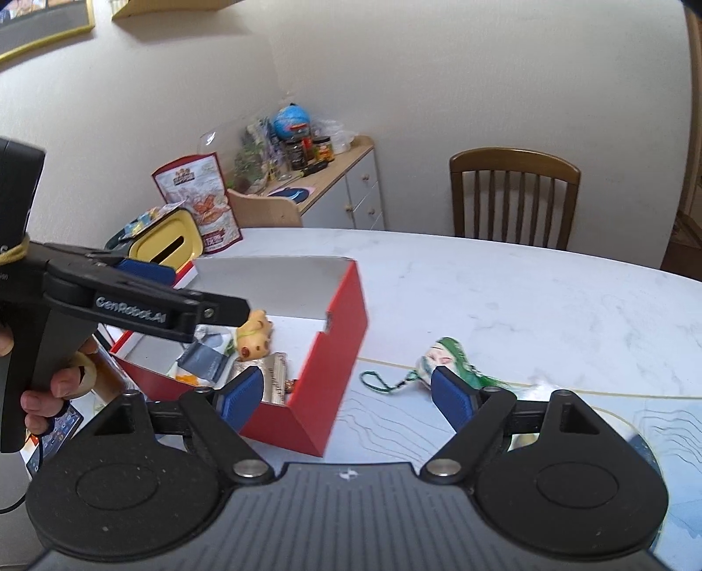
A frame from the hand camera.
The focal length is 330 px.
Give me the range from the camera to point (93, 160). In cm, please. Answer in a sentence.

The depth is 53 centimetres.

Give me the range from the camera to point (139, 205). In cm, please. Answer in a sentence.

The depth is 68 centimetres.

Give me the range from the camera to point (403, 326). In cm, please. Answer in a sentence.

The depth is 44 centimetres.

